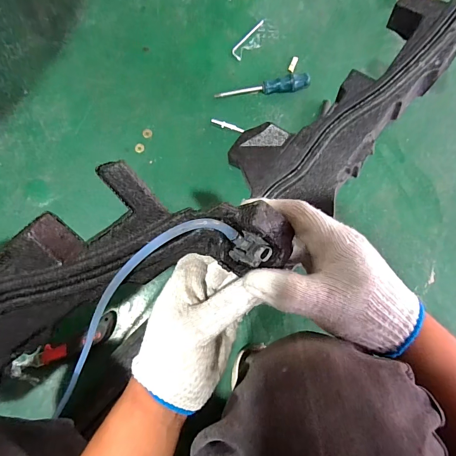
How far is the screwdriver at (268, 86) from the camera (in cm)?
67.0
